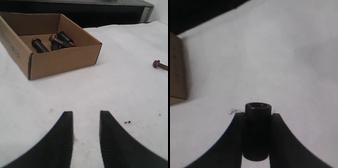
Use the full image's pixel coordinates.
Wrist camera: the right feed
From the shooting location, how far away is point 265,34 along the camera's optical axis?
1.188 feet

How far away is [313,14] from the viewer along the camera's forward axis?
331 mm

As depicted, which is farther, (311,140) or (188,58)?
(188,58)

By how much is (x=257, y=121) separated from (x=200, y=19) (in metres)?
0.42

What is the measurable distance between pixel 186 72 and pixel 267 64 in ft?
0.67

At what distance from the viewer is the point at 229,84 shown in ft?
1.21

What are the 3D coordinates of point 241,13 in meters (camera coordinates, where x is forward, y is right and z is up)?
(0.399, -0.029, 0.168)

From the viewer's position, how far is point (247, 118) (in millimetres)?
104

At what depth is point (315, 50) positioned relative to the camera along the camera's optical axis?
0.32 metres

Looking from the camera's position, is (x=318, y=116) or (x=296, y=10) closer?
(x=318, y=116)

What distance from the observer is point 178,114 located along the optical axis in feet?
1.31

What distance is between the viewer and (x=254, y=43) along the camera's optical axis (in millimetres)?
367

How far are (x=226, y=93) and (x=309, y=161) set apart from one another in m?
0.31

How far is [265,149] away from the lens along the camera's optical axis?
0.346 ft

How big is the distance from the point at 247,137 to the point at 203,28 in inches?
15.42

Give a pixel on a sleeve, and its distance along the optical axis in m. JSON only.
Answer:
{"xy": [257, 134], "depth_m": 0.103}

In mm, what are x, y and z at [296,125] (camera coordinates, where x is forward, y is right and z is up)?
(301, 74, -72)

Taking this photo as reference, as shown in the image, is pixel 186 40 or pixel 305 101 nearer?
pixel 305 101
